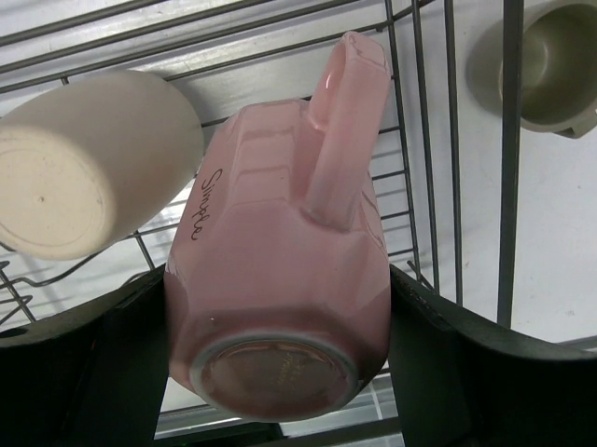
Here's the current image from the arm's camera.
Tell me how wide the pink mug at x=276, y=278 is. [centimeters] roughly 6.4 cm
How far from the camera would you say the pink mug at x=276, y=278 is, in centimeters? Depth: 9.3 cm.
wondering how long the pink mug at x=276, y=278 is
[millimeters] close to 110 mm
